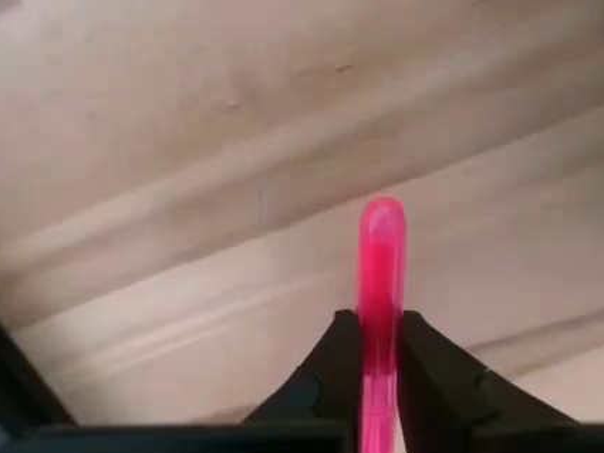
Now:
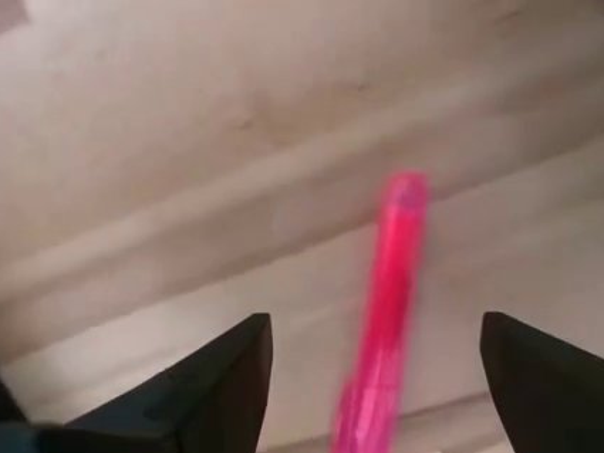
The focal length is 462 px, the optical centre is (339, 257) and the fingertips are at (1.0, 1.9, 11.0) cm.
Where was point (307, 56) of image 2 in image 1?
[291, 40]
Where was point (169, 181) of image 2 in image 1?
[160, 161]
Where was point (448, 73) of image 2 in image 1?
[429, 55]
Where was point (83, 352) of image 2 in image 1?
[90, 318]
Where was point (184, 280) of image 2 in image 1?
[179, 253]
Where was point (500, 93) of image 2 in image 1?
[479, 74]
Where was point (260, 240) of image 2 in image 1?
[250, 216]
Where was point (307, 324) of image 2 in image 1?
[298, 289]
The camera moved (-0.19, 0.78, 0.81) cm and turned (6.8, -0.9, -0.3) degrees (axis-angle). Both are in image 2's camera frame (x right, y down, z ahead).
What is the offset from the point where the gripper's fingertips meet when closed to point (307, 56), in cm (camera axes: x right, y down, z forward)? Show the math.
In image 1: (291, 40)
Lens distortion: small
Corrected for the turn = (291, 40) rotated by (-6.8, 0.9, 0.3) degrees = (301, 104)
Parallax in y = 104 - 56 = 48 px
Pixels from centre = 104 - 257 = -153 px
Depth = (focal length * move down - pixels from centre * move ahead) / parallax = (462 * 0.78 - (-153) * 0.81) / 48 = (360.36 - (-123.93)) / 48 = 484.29 / 48 = 10.1 cm
Right of the camera = (x - centre x) * depth / focal length = (307 - 339) * 10.1 / 462 = -0.7 cm
Down from the camera = (y - centre y) * depth / focal length = (56 - 257) * 10.1 / 462 = -4.4 cm
Offset = (right, down, depth) - fingertips = (-0.7, -4.4, 10.1) - (1.0, 1.9, 11.0) = (-1.7, -6.3, -0.9) cm
If I closed now, would that point be between the fingertips? no
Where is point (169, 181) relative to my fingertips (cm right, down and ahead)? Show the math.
In image 1: (160, 161)
Lens distortion: small
Corrected for the turn = (160, 161) rotated by (-6.8, 0.9, 0.3) degrees = (172, 217)
Parallax in y = 217 - 181 = 36 px
Pixels from centre = 217 - 257 = -40 px
Depth = (focal length * move down - pixels from centre * move ahead) / parallax = (462 * 0.78 - (-40) * 0.81) / 36 = (360.36 - (-32.4)) / 36 = 392.76 / 36 = 10.9 cm
Right of the camera = (x - centre x) * depth / focal length = (169 - 339) * 10.9 / 462 = -4.0 cm
Down from the camera = (y - centre y) * depth / focal length = (181 - 257) * 10.9 / 462 = -1.8 cm
Offset = (right, down, depth) - fingertips = (-4.0, -1.8, 10.9) - (1.0, 1.9, 11.0) = (-5.0, -3.7, -0.1) cm
If I closed now, would that point be between the fingertips? no
